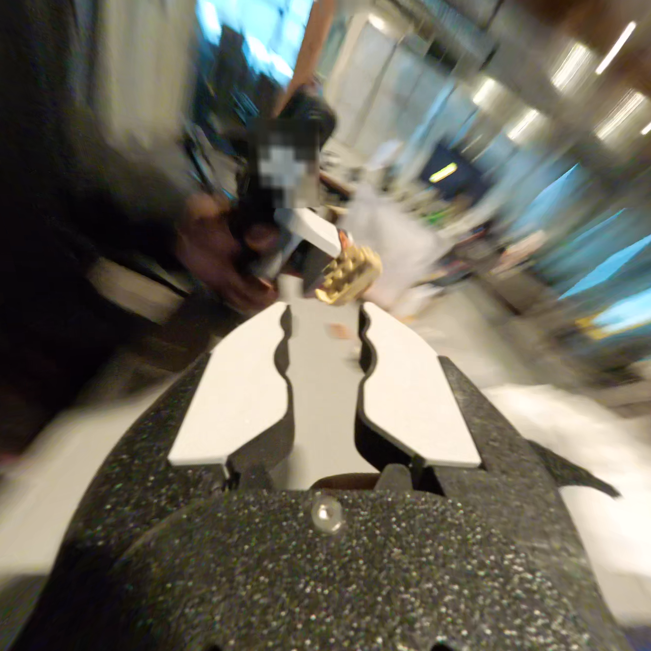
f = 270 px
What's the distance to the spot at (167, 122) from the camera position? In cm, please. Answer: Around 309.6 centimeters.
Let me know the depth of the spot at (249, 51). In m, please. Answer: Close to 1.630 meters.
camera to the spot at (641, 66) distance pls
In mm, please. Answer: The depth is 3209 millimeters.
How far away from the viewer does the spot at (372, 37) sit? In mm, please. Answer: The spot at (372, 37) sits about 4648 millimeters away.
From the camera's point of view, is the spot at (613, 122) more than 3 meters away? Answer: Yep.
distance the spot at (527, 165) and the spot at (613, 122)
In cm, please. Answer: Close to 101.1 centimeters.
